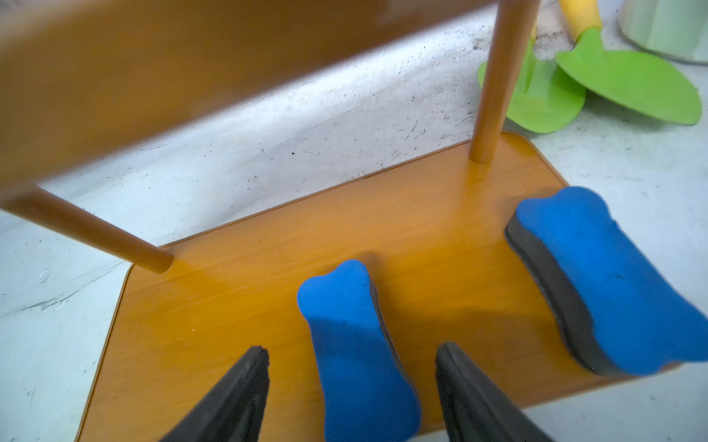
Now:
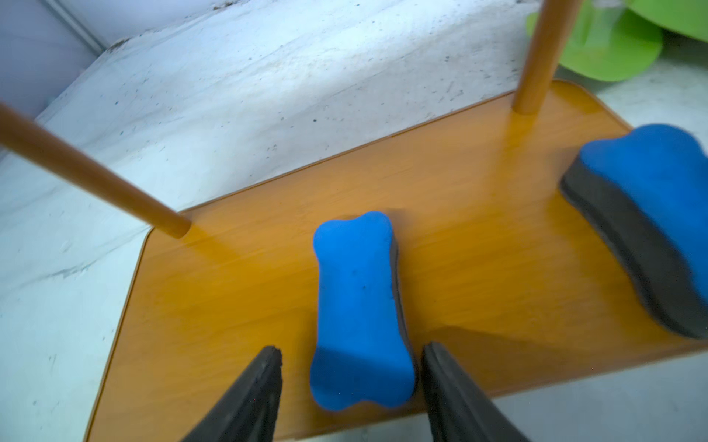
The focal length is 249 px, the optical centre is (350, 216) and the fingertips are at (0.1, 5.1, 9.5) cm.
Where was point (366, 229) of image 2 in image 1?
[346, 280]
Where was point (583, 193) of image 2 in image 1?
[521, 243]
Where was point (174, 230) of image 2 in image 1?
[155, 266]
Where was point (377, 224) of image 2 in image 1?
[354, 273]
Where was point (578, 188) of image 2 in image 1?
[516, 238]
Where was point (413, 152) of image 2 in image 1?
[382, 192]
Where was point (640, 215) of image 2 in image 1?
[559, 270]
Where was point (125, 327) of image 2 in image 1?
[106, 364]
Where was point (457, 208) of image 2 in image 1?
[420, 250]
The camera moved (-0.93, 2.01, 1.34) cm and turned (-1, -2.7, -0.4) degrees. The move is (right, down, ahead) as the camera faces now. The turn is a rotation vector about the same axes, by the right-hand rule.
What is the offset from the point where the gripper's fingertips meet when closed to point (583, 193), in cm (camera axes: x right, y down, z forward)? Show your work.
Same point in image 1: (521, 243)
Lens distortion: small
Without the rotation = (521, 243) rotated by (1, 2.7, 0.4) degrees = (538, 241)
Shift in y = 241 - 193 = 48 px
Pixels from centre = 241 - 216 = 25 px
Depth = (focal length * move down - pixels from centre * move ahead) / shift = (249 * 2.01 - 25 * 1.34) / 48 = (500.49 - 33.5) / 48 = 466.99 / 48 = 9.7 cm
Right of the camera = (x - centre x) * depth / focal length = (583 - 350) * 9.7 / 249 = 9.1 cm
Down from the camera = (y - centre y) * depth / focal length = (193 - 216) * 9.7 / 249 = -0.9 cm
Offset = (right, down, depth) - fingertips = (9.1, -0.9, 9.7) - (0.1, 5.1, 9.5) = (9.0, -6.0, 0.2) cm
Between the fingers? no
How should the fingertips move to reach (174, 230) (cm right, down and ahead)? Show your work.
Same point in image 1: (155, 266)
Lens distortion: small, but non-square pixels can throw off triangulation
Depth by eye: about 16.6 cm
Right of the camera = (x - centre x) * depth / focal length = (174 - 350) * 16.6 / 249 = -11.7 cm
Down from the camera = (y - centre y) * depth / focal length = (230 - 216) * 16.6 / 249 = 0.9 cm
Offset = (right, down, depth) - fingertips = (-11.7, 0.9, 16.6) - (0.1, 5.1, 9.5) = (-11.8, -4.2, 7.1) cm
Between the fingers? no
